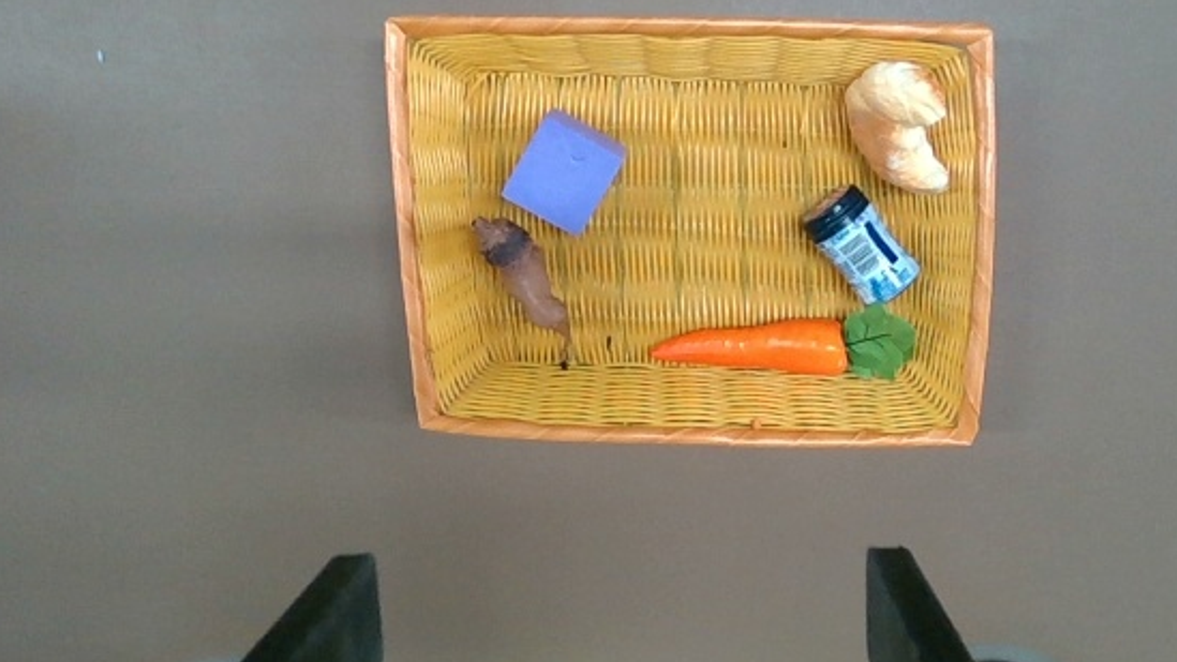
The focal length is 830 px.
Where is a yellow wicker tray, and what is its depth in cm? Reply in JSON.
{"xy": [725, 108], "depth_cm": 59.7}
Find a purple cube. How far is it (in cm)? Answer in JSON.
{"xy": [562, 176], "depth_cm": 54.8}
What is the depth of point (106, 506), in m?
0.67
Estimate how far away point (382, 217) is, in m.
0.62
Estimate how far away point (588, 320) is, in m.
0.63
